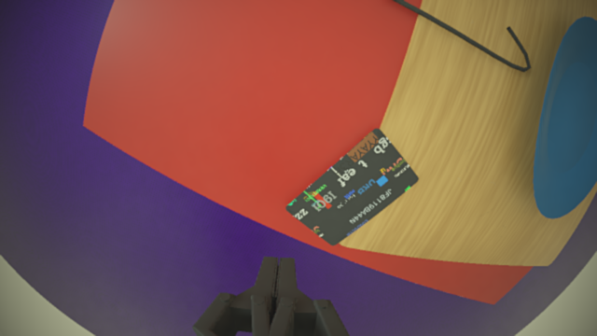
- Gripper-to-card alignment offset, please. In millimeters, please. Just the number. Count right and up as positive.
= 48, 22
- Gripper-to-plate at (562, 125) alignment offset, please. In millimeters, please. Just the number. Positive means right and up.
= 262, 85
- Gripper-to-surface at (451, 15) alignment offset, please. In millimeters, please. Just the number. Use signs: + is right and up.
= 107, 146
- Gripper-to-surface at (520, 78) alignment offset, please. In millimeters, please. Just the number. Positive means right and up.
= 181, 115
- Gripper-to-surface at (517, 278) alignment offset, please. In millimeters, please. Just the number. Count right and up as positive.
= 333, -143
